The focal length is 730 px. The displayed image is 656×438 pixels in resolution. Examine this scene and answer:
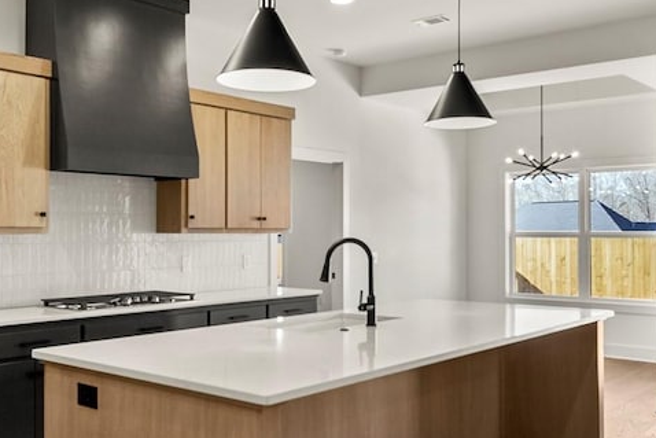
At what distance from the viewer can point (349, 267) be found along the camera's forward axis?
6.98 metres

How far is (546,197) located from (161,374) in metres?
6.85

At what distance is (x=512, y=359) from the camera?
4.18 m

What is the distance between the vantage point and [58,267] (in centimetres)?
462

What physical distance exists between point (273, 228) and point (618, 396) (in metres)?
3.08

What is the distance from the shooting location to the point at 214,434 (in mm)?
2234

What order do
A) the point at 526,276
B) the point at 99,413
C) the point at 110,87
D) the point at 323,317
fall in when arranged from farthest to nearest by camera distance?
1. the point at 526,276
2. the point at 110,87
3. the point at 323,317
4. the point at 99,413

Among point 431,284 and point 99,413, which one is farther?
point 431,284

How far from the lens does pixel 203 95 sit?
16.8 feet

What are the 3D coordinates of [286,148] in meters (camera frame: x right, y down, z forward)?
(-0.33, -0.55, 5.78)

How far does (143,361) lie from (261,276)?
11.9 feet

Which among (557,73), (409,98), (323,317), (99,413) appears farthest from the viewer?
(409,98)

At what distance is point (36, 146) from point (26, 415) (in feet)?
4.85

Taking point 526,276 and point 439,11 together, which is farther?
point 526,276

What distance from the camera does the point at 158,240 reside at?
5273 mm

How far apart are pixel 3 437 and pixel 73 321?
67cm

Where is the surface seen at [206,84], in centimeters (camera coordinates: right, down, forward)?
(-92, -102, 559)

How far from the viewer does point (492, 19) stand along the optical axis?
17.9ft

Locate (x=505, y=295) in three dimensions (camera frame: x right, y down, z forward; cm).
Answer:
(209, 90, 853)

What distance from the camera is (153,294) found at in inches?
196

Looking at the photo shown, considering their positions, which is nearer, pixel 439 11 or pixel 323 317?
pixel 323 317

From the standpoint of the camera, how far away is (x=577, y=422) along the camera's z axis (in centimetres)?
396

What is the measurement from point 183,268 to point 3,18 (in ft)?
6.79
